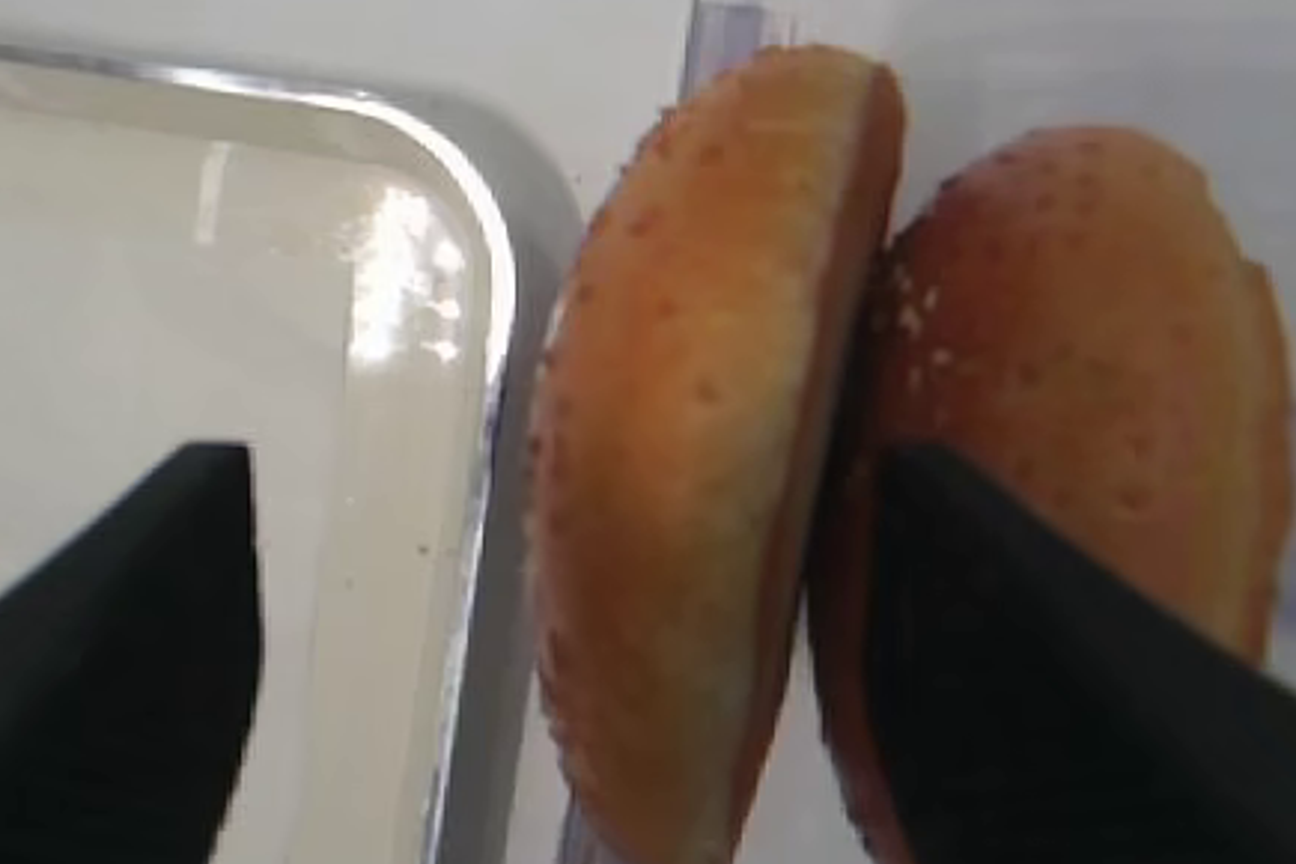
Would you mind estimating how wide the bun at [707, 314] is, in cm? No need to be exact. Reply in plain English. To fit around the bun at [707, 314], the fingers should spread 3cm.
